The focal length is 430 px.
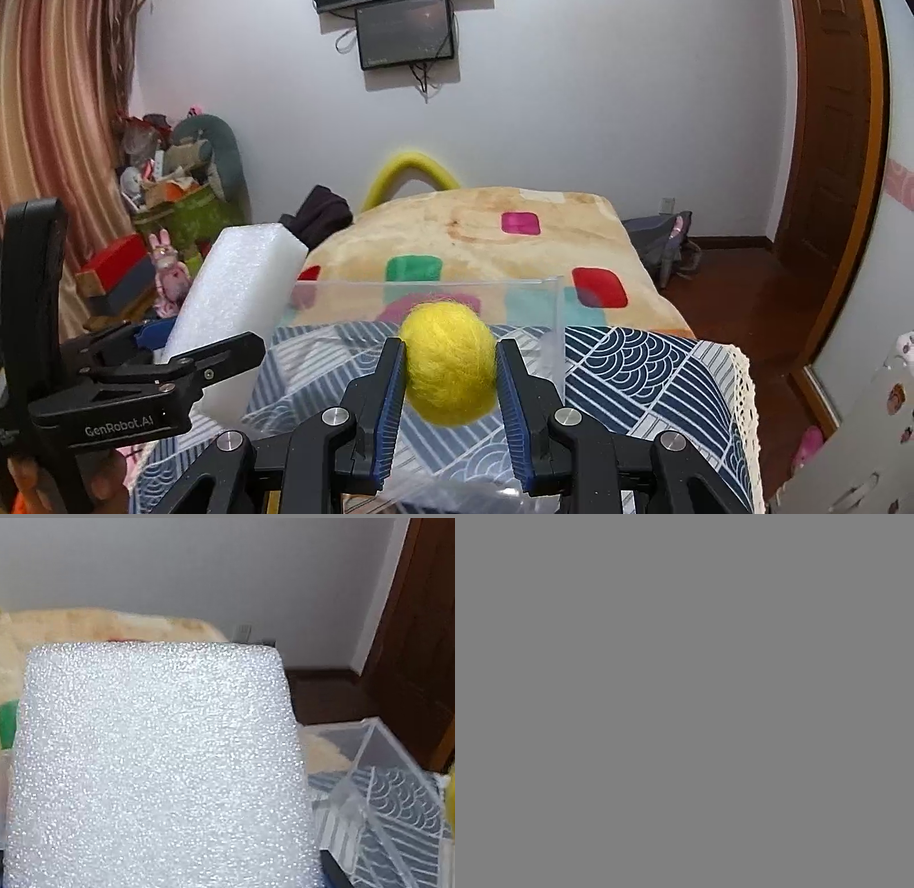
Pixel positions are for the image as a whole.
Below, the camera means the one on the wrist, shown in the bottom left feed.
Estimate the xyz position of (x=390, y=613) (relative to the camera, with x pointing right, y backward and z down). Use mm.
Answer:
(918, -2217, -510)

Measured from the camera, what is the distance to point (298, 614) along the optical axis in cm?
208.5

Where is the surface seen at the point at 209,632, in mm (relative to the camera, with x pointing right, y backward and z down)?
(-36, -933, -157)

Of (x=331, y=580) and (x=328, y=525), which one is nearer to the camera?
(x=328, y=525)

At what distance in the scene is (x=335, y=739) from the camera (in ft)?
0.950

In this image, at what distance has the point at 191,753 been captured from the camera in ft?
0.351

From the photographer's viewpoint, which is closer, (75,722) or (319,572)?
(75,722)

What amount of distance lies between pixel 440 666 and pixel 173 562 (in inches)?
54.61

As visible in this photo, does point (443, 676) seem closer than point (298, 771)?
No

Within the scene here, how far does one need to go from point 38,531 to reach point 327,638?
1.567 meters

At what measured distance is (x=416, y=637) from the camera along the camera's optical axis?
6.873ft

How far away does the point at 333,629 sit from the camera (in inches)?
89.38

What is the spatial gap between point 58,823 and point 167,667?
52 mm

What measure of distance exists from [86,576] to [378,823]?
4.629 ft

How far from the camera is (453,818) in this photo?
15.7 centimetres

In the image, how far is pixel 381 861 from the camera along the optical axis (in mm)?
277

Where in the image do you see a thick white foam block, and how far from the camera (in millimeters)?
(163, 852), 92 millimeters

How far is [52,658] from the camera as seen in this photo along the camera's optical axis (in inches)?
4.52
